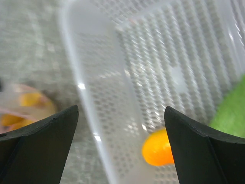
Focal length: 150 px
Would the gripper have to move left or right to meet the cucumber near <230, 111>? right
In this image, how far are the gripper's fingertips from the mango near <157, 148>? Report lengths in cm. Roughly is fine. Just the number. 14
In gripper-forward terms, how far away is the cucumber near <230, 111> from the tips? Report lengths in cm. Roughly is fine. Just the number. 3
